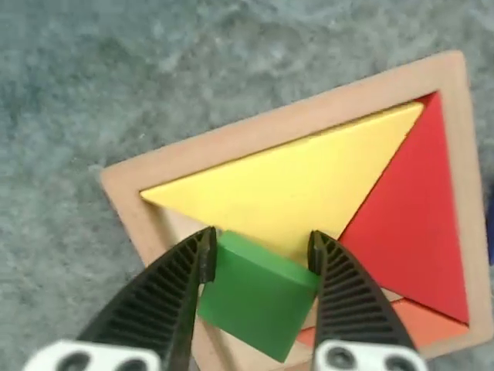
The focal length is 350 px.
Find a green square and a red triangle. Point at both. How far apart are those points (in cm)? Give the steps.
Green square: pixel (259, 297), depth ≈ 11.5 cm
Red triangle: pixel (409, 224), depth ≈ 12.5 cm
Gap across the image ≈ 5.8 cm
Depth gap = 12.5 - 11.5 = 1.0 cm
Straight-line distance = √(gap across the image² + depth gap²) = √(5.8² + 1.0²) = 5.9 cm
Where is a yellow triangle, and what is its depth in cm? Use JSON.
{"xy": [293, 182], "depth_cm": 11.8}
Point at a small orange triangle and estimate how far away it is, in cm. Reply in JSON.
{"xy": [417, 321], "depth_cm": 14.0}
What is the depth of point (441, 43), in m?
0.114
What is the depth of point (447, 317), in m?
0.141
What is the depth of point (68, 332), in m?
0.141
